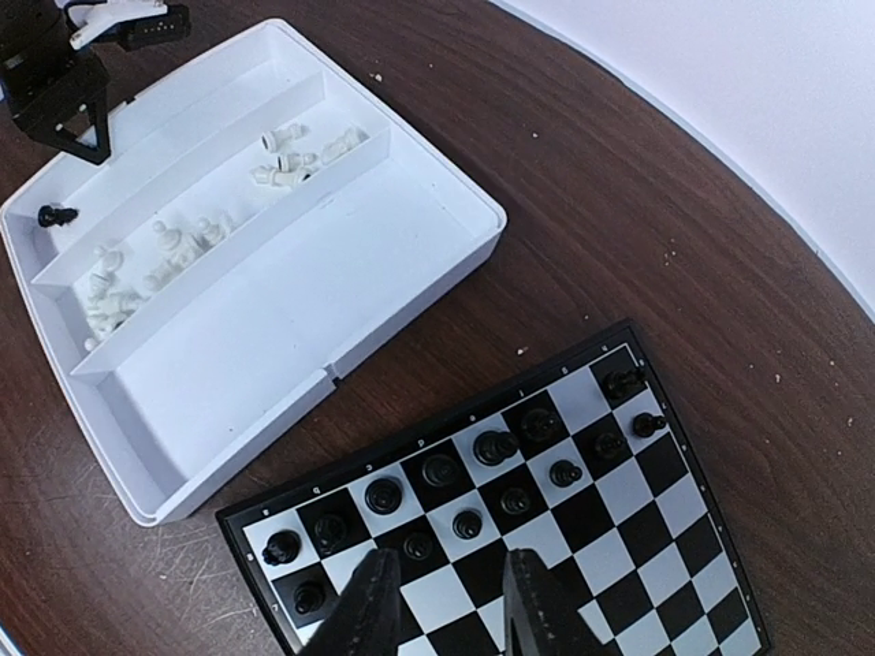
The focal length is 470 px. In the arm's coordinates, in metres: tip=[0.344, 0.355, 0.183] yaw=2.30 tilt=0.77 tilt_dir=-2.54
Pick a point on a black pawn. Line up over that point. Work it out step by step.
Black pawn: pixel (496, 444)
Going straight down, the gripper lands at: (417, 524)
Gap right in the image ~ 0.042 m
Gap up in the image ~ 0.043 m
Image right, in the arm's axes = (cos(yaw), sin(yaw)) = (cos(2.30), sin(2.30)) = (-0.666, 0.746)
Image up, in the arm's axes = (-sin(yaw), cos(yaw)) = (-0.746, -0.666)
Move = gap right * image right + gap up * image up = 0.042 * (-0.666, 0.746) + 0.043 * (-0.746, -0.666) = (-0.060, 0.003) m
New position = tip + move = (0.344, 0.355) + (-0.060, 0.003) = (0.284, 0.358) m
Distance to move = sqrt((-0.060)**2 + 0.003**2) = 0.060 m
Lined up before the move (within 0.02 m)? 0.060 >= 0.02, so no
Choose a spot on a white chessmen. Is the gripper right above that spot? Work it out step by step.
White chessmen: pixel (275, 140)
Going straight down, the gripper lands at: (417, 524)
Gap right in the image ~ -0.109 m
Gap up in the image ~ 0.257 m
Image right, in the arm's axes = (cos(yaw), sin(yaw)) = (cos(2.30), sin(2.30)) = (-0.666, 0.746)
Image up, in the arm's axes = (-sin(yaw), cos(yaw)) = (-0.746, -0.666)
Move = gap right * image right + gap up * image up = -0.109 * (-0.666, 0.746) + 0.257 * (-0.746, -0.666) = (-0.119, -0.252) m
New position = tip + move = (0.344, 0.355) + (-0.119, -0.252) = (0.225, 0.103) m
Distance to move = sqrt((-0.119)**2 + (-0.252)**2) = 0.279 m
Lined up (within 0.02 m)? 0.279 >= 0.02, so no
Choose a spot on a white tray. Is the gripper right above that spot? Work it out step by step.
White tray: pixel (332, 260)
Going straight down, the gripper lands at: (417, 524)
Gap right in the image ~ -0.056 m
Gap up in the image ~ 0.163 m
Image right, in the arm's axes = (cos(yaw), sin(yaw)) = (cos(2.30), sin(2.30)) = (-0.666, 0.746)
Image up, in the arm's axes = (-sin(yaw), cos(yaw)) = (-0.746, -0.666)
Move = gap right * image right + gap up * image up = -0.056 * (-0.666, 0.746) + 0.163 * (-0.746, -0.666) = (-0.084, -0.150) m
New position = tip + move = (0.344, 0.355) + (-0.084, -0.150) = (0.260, 0.205) m
Distance to move = sqrt((-0.084)**2 + (-0.150)**2) = 0.172 m
Lined up (within 0.02 m)? 0.172 >= 0.02, so no
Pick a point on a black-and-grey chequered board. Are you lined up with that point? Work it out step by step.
Black-and-grey chequered board: pixel (633, 539)
Going straight down, the gripper lands at: (417, 524)
Gap right in the image ~ 0.129 m
Gap up in the image ~ -0.018 m
Image right, in the arm's axes = (cos(yaw), sin(yaw)) = (cos(2.30), sin(2.30)) = (-0.666, 0.746)
Image up, in the arm's axes = (-sin(yaw), cos(yaw)) = (-0.746, -0.666)
Move = gap right * image right + gap up * image up = 0.129 * (-0.666, 0.746) + (-0.018) * (-0.746, -0.666) = (-0.072, 0.108) m
New position = tip + move = (0.344, 0.355) + (-0.072, 0.108) = (0.272, 0.463) m
Distance to move = sqrt((-0.072)**2 + 0.108**2) = 0.130 m
Lined up (within 0.02 m)? 0.130 >= 0.02, so no
